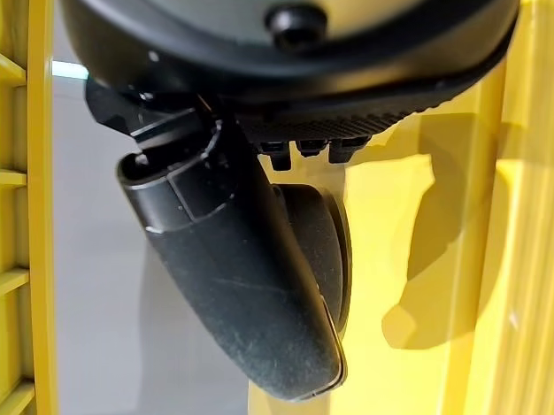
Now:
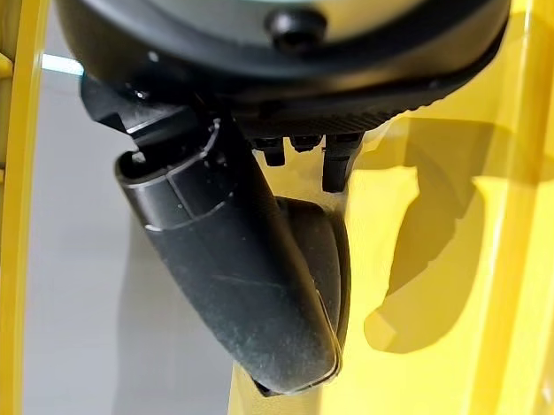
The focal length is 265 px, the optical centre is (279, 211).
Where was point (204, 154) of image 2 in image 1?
on the gripper
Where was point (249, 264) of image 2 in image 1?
on the gripper
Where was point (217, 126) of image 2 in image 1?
on the gripper
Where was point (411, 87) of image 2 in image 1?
on the gripper
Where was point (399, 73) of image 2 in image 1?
on the gripper
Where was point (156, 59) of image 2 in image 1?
on the gripper
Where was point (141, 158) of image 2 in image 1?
on the gripper
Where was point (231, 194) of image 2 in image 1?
on the gripper
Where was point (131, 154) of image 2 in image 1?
on the gripper
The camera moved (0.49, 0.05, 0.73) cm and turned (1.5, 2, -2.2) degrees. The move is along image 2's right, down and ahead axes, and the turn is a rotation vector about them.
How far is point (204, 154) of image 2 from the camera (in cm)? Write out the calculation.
In image 1: it moves with the camera, so can't triangulate
Depth: about 4.5 cm
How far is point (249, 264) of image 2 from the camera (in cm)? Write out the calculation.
In image 1: it moves with the camera, so can't triangulate
Depth: about 5.3 cm
